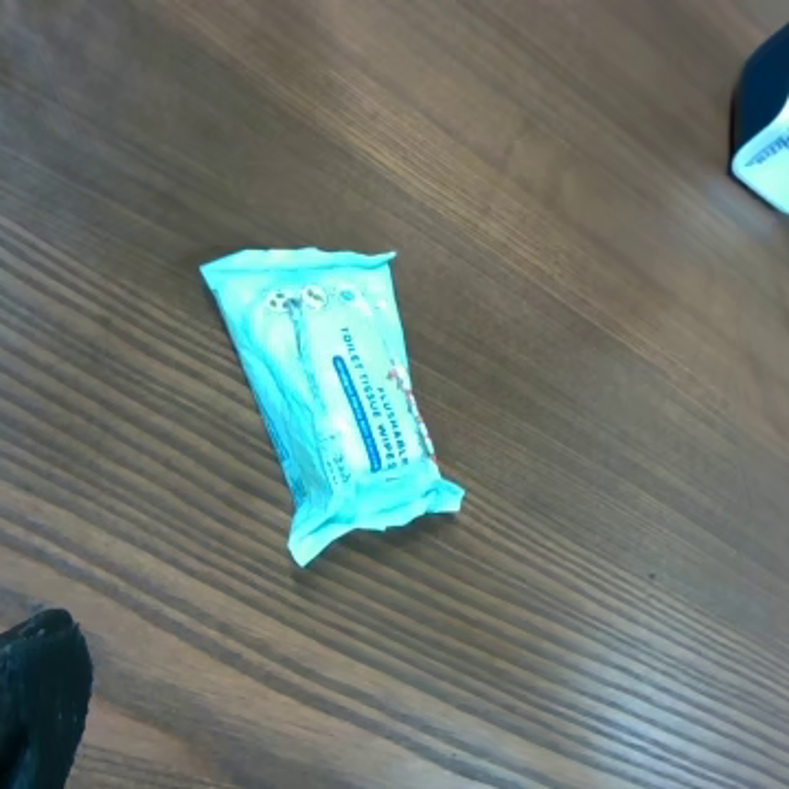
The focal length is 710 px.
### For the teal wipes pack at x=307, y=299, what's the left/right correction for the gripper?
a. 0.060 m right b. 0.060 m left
b

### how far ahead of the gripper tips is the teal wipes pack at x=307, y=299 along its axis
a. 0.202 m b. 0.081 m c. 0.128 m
a

